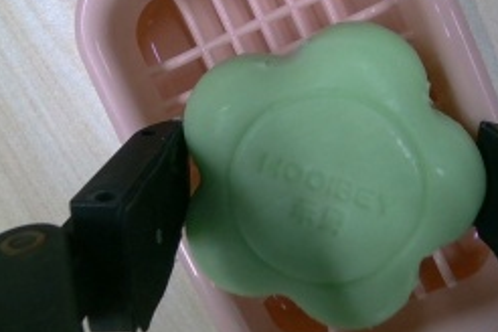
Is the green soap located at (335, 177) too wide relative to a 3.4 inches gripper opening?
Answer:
nope
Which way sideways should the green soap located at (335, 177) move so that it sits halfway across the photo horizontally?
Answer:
left
